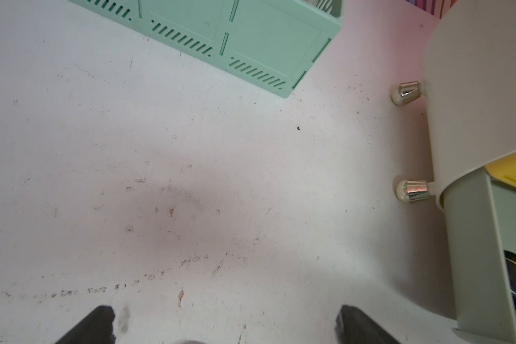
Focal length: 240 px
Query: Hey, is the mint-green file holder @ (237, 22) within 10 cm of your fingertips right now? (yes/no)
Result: No.
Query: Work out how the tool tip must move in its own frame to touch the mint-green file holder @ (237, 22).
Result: Right: 1.0 cm, up: 11.2 cm and forward: 17.5 cm.
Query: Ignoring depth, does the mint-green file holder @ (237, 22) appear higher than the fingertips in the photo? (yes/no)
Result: Yes.
